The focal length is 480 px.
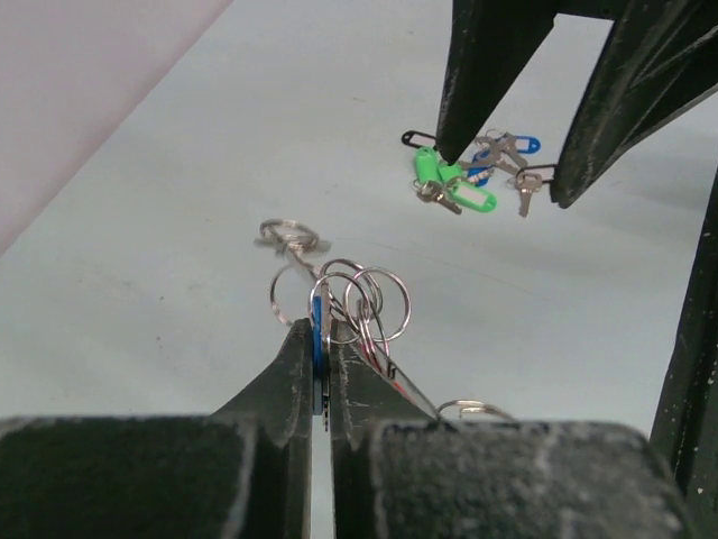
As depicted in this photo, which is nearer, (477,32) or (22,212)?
(477,32)

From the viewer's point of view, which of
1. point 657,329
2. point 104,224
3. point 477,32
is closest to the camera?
point 477,32

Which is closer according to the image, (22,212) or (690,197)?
(690,197)

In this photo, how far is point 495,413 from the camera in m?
0.40

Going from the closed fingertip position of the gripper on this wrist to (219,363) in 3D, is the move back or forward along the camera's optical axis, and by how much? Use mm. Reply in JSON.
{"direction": "forward", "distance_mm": 305}

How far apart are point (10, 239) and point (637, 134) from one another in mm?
675

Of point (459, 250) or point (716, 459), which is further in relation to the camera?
point (459, 250)

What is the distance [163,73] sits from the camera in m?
0.70

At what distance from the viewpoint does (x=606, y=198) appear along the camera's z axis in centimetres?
48.5

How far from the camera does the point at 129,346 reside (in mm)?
477

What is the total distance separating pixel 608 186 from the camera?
491 millimetres

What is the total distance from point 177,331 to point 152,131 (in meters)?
0.31

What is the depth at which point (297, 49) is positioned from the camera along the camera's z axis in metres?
0.68

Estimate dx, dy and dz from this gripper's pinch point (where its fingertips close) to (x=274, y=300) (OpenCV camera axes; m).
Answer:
(-0.075, 0.012, 0.331)

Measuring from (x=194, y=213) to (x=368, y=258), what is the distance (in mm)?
219

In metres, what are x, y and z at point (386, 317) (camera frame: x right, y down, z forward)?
(0.025, 0.044, 0.454)

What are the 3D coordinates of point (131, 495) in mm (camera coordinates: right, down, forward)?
(-15, 15, 30)

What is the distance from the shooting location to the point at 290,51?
0.68 metres

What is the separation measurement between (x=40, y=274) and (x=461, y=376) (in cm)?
48.6

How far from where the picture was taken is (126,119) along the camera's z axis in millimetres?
662

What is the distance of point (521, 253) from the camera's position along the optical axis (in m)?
0.47

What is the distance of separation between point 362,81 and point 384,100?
0.05 m

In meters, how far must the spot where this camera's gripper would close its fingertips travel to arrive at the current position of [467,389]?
0.29

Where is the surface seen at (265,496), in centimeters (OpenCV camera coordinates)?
(-0.9, 2.1, 4.4)

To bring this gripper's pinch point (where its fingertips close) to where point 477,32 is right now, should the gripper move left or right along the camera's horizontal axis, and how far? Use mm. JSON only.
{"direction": "right", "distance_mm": 50}

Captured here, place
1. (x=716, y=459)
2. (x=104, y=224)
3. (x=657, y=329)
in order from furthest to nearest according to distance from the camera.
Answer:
(x=104, y=224) > (x=657, y=329) > (x=716, y=459)

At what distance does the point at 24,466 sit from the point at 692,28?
18.3 cm
